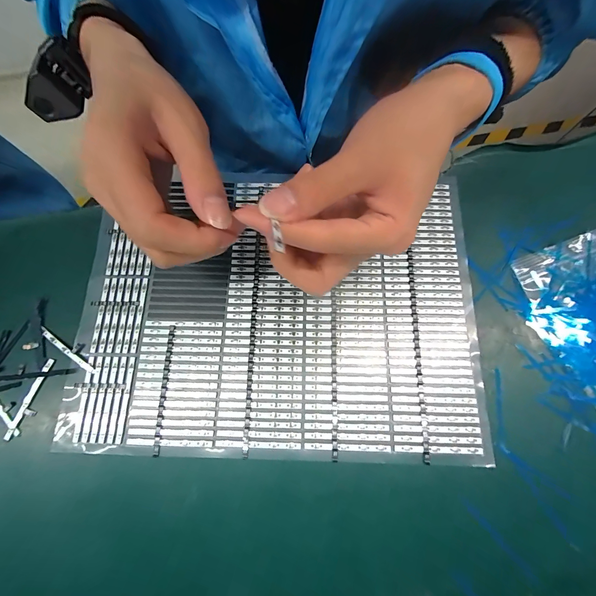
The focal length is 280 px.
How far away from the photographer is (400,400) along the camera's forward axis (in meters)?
0.206

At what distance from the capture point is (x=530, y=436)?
0.655 ft

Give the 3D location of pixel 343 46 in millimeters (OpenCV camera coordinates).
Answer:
(31, -170, 191)

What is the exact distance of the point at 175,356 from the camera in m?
0.217

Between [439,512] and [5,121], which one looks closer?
[439,512]

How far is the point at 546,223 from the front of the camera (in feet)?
0.782

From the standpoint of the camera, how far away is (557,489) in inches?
7.54

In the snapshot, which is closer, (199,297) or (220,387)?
(220,387)

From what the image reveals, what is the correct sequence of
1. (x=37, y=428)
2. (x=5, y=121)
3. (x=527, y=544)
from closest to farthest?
(x=527, y=544) < (x=37, y=428) < (x=5, y=121)

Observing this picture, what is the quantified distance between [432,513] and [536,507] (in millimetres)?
68

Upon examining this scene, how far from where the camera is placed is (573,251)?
228mm

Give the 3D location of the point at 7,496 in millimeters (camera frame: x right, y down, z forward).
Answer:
(-204, 139, 199)

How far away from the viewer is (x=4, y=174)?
415 millimetres

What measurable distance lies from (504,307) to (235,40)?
0.952ft

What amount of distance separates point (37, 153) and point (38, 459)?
0.833 meters

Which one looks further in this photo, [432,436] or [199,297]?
[199,297]

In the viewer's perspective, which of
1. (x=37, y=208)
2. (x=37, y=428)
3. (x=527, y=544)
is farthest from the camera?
(x=37, y=208)

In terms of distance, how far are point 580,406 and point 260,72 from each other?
348 mm

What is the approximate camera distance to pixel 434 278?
0.229 metres

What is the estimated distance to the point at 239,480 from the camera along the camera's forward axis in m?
0.197

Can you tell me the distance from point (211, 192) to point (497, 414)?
24.1cm

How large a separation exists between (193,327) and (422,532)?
0.215 m

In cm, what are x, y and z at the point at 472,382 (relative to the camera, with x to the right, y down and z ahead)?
(12.8, 6.2, 20.8)
